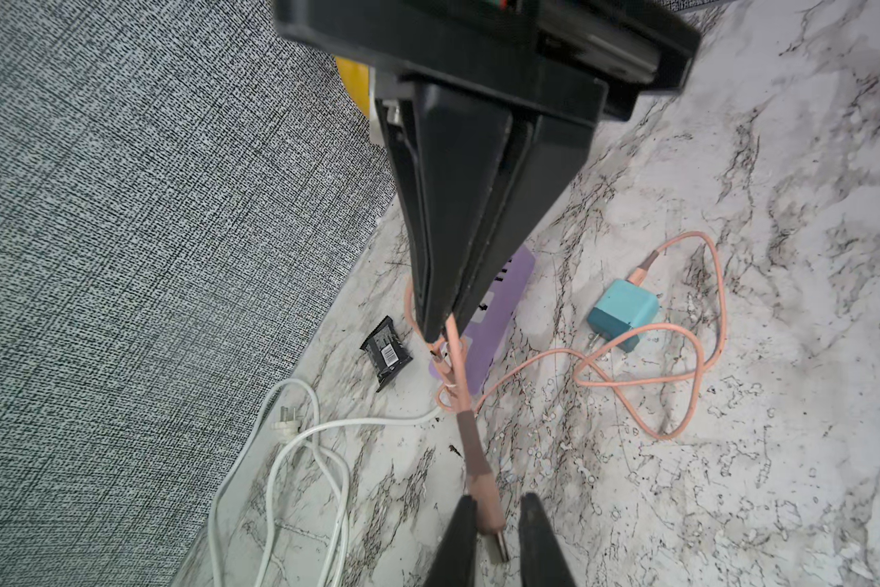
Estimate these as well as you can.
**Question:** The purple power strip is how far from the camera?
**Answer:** 0.341 metres.

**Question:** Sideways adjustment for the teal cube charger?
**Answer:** Right by 0.110 metres.

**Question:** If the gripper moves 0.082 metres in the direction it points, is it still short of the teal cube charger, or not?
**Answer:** Yes.

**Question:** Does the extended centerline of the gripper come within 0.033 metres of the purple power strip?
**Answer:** No.

